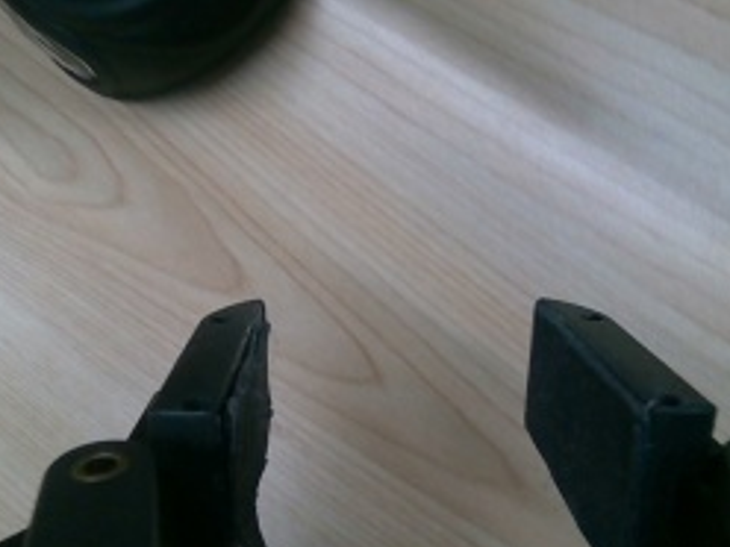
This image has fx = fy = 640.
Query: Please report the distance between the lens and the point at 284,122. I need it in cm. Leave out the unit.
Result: 15.6
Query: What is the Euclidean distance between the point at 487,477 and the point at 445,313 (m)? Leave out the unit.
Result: 0.039
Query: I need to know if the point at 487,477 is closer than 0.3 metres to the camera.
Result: Yes
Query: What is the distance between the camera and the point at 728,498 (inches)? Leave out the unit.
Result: 2.5
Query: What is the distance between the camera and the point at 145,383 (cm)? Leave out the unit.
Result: 15.0
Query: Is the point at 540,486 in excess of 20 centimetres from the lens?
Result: No
